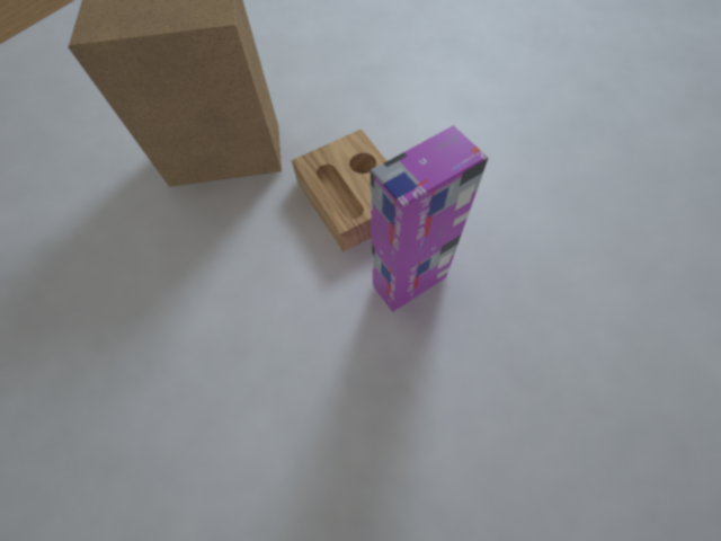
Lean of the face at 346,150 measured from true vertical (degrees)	90 degrees
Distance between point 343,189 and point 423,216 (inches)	5.8 inches
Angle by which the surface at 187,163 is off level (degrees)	90 degrees
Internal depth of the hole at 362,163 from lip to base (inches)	0.7 inches
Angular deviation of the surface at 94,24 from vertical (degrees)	90 degrees
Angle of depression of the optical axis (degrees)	63 degrees
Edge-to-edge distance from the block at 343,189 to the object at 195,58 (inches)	0.7 inches
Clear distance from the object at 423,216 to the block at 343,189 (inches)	1.4 inches
